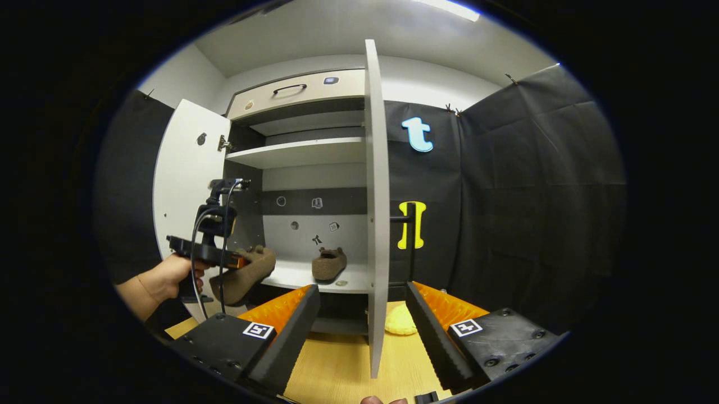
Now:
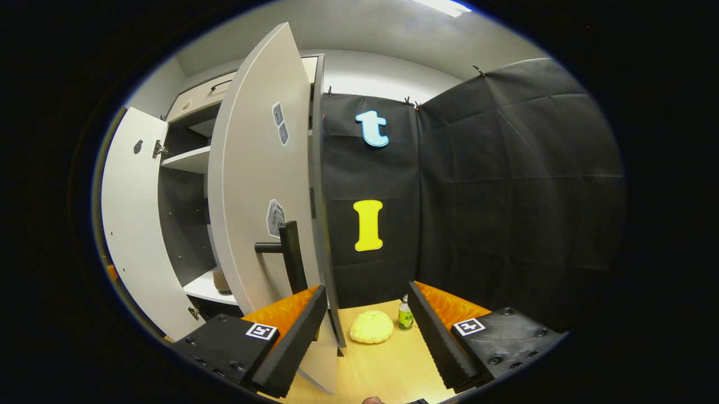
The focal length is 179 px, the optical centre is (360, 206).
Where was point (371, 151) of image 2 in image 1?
[416, 156]
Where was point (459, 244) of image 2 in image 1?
[494, 247]
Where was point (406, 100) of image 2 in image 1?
[448, 107]
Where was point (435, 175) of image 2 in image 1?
[475, 180]
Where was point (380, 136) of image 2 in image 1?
[424, 142]
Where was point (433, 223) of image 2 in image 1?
[472, 226]
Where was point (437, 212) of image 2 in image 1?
[477, 216]
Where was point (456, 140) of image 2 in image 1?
[495, 147]
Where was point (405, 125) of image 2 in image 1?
[448, 132]
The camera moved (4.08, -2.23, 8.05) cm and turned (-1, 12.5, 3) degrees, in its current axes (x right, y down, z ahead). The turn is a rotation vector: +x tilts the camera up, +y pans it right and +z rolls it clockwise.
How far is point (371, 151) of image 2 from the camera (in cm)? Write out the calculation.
Same point in image 1: (416, 156)
Lens distortion: too large to triangulate
Estimated depth ≈ 105.2 cm
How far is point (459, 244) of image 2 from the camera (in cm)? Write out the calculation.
Same point in image 1: (494, 247)
Lens distortion: too large to triangulate
Estimated depth ≈ 84.8 cm
